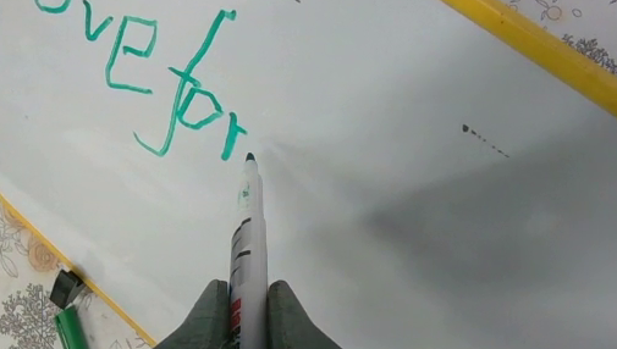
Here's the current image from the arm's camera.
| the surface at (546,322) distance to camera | 16.7 centimetres. |
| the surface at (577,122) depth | 13.8 centimetres. |
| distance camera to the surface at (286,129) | 18.7 centimetres. |
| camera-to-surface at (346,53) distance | 16.1 centimetres. |
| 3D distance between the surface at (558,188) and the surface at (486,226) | 2.4 centimetres. |
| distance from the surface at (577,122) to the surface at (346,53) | 6.4 centimetres. |
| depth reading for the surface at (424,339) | 19.7 centimetres. |
